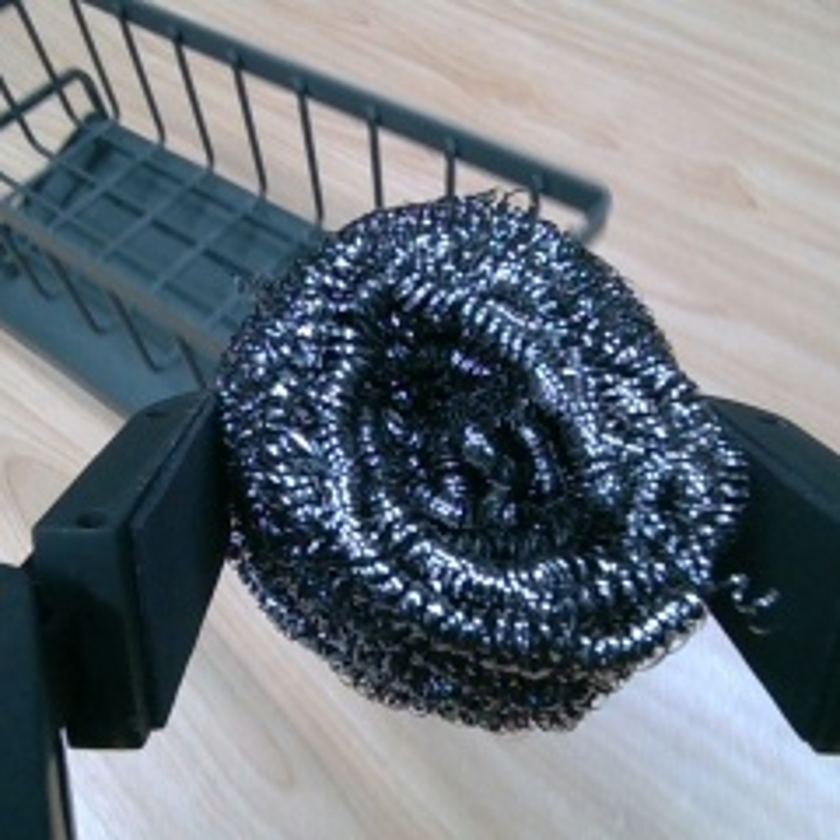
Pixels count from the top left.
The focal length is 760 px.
the round steel-wool scourer width (real) (millimetres)	55
proximity winner the basket vs the round steel-wool scourer	round steel-wool scourer
